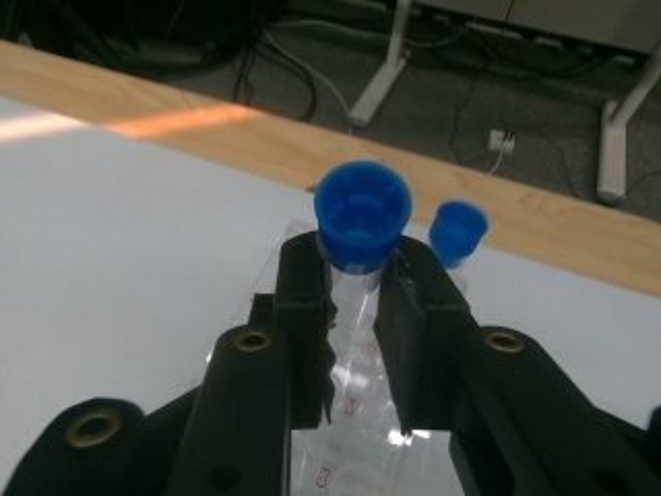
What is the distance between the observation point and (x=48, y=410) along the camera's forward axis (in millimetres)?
204

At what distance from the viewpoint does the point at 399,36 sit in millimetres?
1509

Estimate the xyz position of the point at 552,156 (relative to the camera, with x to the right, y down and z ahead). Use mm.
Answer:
(673, -280, 1396)

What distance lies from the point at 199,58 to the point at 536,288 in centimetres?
155.5

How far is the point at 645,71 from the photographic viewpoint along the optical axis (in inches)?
52.04

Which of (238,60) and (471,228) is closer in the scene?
(471,228)

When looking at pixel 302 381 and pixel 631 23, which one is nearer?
pixel 302 381

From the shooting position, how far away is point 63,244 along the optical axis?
10.45 inches

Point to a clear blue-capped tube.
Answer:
(362, 222)

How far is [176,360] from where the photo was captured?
0.740ft

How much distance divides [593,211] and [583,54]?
1.817 metres

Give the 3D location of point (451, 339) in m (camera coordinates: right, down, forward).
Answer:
(0.019, 0.015, 0.072)

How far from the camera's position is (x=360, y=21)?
6.095ft

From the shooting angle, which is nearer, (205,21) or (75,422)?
(75,422)

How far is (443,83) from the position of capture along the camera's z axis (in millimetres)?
1616

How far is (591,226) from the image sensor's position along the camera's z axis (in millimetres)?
342

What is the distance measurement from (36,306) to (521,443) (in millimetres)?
262

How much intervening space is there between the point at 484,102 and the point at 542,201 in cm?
133.8
